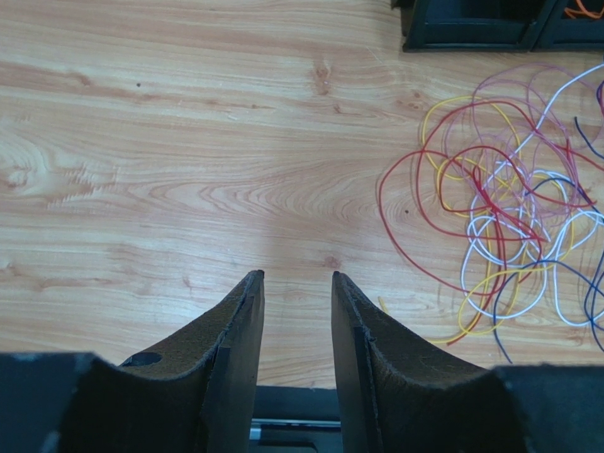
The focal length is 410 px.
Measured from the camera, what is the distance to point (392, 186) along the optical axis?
0.384 m

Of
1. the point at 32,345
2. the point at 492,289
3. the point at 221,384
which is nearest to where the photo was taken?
the point at 221,384

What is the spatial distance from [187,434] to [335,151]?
0.341 m

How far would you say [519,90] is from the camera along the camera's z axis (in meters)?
0.400

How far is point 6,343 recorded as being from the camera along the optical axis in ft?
1.125

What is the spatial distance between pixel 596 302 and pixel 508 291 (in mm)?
96

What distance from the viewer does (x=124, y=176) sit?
356 mm

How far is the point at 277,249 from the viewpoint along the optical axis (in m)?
0.371

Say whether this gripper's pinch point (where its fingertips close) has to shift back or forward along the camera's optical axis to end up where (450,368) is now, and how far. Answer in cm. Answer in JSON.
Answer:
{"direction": "back", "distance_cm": 8.2}

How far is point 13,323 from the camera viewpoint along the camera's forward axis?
1.128 feet

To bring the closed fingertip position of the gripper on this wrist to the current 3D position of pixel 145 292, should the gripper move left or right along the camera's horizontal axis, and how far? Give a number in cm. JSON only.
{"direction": "left", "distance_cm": 13.6}

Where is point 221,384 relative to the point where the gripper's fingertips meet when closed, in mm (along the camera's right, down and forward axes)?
(-11, 5, -85)

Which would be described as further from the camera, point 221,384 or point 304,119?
point 304,119

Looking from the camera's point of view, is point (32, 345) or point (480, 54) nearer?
point (32, 345)

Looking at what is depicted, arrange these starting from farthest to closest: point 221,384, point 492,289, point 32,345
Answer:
point 492,289
point 32,345
point 221,384

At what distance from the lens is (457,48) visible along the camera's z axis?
0.365 meters

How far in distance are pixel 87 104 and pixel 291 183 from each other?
0.192 m

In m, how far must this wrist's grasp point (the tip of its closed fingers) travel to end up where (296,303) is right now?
0.228

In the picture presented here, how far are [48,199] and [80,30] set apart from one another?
0.151 metres

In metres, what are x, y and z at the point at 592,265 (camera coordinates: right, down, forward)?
(0.291, 0.039, 0.406)

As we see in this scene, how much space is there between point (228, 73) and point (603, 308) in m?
0.431

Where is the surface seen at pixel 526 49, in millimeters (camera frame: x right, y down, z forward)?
(209, -165, 379)

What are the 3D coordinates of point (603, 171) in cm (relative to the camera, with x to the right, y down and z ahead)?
(30.4, -5.5, 41.0)

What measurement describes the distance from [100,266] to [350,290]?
302 millimetres

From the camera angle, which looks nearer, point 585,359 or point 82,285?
point 82,285

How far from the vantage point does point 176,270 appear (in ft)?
1.182

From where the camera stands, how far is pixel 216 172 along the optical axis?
366 millimetres
